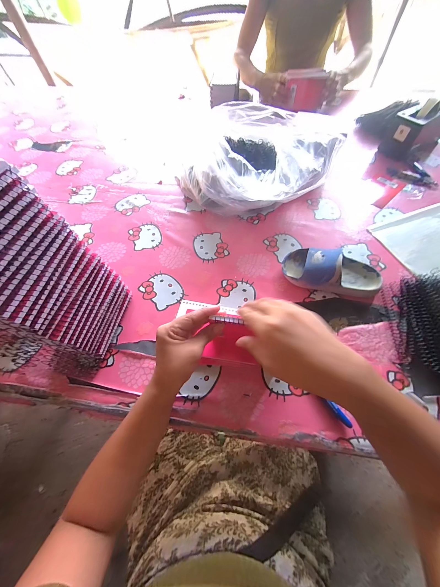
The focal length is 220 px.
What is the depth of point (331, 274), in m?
0.38
